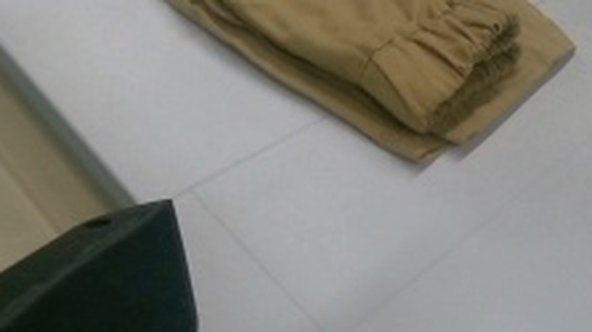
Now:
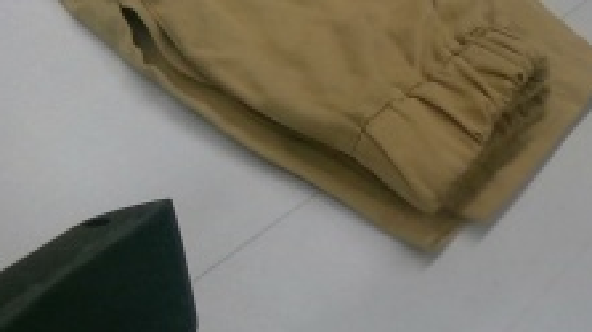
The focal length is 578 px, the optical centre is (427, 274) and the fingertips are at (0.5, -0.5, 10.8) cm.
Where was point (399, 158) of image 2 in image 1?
[398, 81]
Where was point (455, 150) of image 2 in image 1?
[442, 79]
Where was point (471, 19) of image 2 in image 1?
out of view
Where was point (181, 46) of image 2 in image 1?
out of view
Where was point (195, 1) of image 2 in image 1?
out of view
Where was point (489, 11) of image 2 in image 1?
out of view
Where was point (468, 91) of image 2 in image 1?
[455, 37]
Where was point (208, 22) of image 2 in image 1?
out of view
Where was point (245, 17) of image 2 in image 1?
out of view
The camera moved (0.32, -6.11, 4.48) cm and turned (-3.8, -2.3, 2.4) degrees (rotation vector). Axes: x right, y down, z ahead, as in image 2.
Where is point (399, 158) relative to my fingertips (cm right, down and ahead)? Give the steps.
Match in image 1: (398, 81)
Lens distortion: small
With the camera's turn undone = (398, 81) rotated by (3.8, 2.3, -2.4) degrees = (412, 39)
Shift in y = 39 - 158 = -119 px
Pixels from centre = 39 - 274 = -235 px
Depth = (focal length · move down - pixels from centre · move ahead) / shift = (578 · (-6.11) - (-235) · 4.48) / (-119) = (-3531.58 - (-1052.8)) / (-119) = -2478.78 / (-119) = 20.8 cm
Right of the camera = (x - centre x) · depth / focal length = (399 - 427) · 20.8 / 578 = -1.0 cm
Down from the camera = (y - centre y) · depth / focal length = (158 - 274) · 20.8 / 578 = -4.2 cm
Offset = (right, down, depth) - fingertips = (-1.0, -4.2, 20.8) - (0.5, -0.5, 10.8) = (-1.5, -3.7, 10.0) cm
Would closing now pinch that exact spot? no
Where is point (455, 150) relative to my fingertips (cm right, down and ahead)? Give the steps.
Match in image 1: (442, 79)
Lens distortion: small
With the camera's turn undone = (442, 79) rotated by (3.8, 2.3, -2.4) degrees = (457, 34)
Shift in y = 34 - 150 = -116 px
Pixels from centre = 34 - 274 = -240 px
Depth = (focal length · move down - pixels from centre · move ahead) / shift = (578 · (-6.11) - (-240) · 4.48) / (-116) = (-3531.58 - (-1075.2)) / (-116) = -2456.38 / (-116) = 21.2 cm
Right of the camera = (x - centre x) · depth / focal length = (455 - 427) · 21.2 / 578 = 1.0 cm
Down from the camera = (y - centre y) · depth / focal length = (150 - 274) · 21.2 / 578 = -4.5 cm
Offset = (right, down, depth) - fingertips = (1.0, -4.5, 21.2) - (0.5, -0.5, 10.8) = (0.5, -4.0, 10.4) cm
Would closing now pinch that exact spot? no
